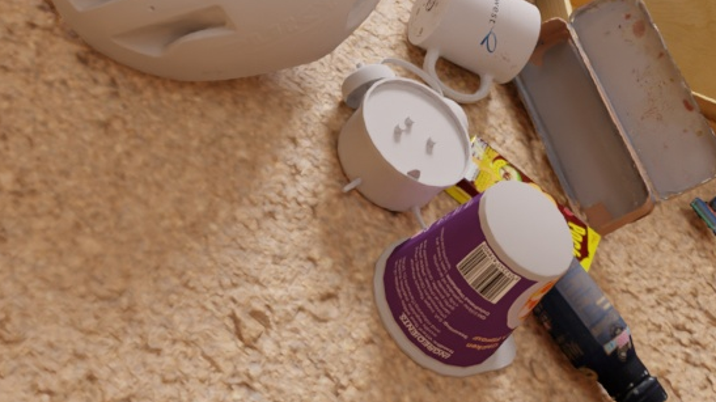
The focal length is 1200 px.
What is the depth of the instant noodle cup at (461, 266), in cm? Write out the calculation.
Edges: (392, 338), (569, 232)
Actual size ~ 15.7 cm
Size in the image = sqrt((569 - 392)**2 + (338 - 232)**2) = 206 px
Distance from the camera = focal length * actual size / size in the image = 1200 * 15.7 / 206 = 91.5 cm
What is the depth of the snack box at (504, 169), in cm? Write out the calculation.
Edges: (469, 171), (601, 239)
Actual size ~ 13.0 cm
Size in the image = sqrt((601 - 469)**2 + (239 - 171)**2) = 148 px
Distance from the camera = focal length * actual size / size in the image = 1200 * 13.0 / 148 = 105.4 cm
